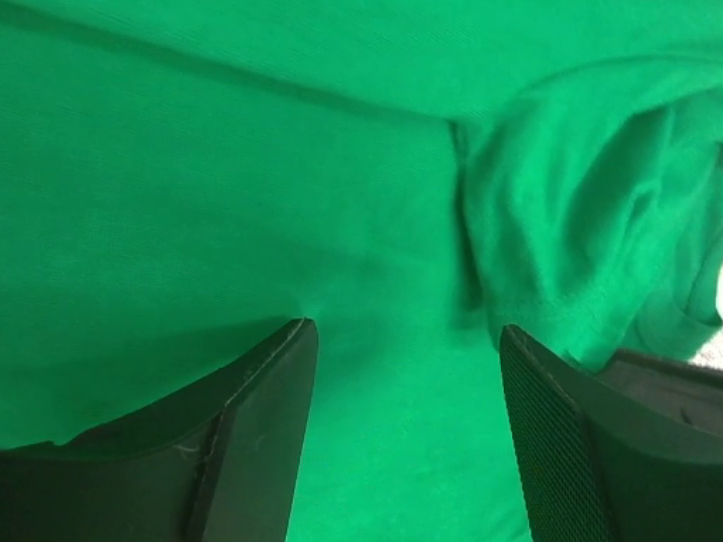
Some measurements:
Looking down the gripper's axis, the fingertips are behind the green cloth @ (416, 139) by 4 cm.
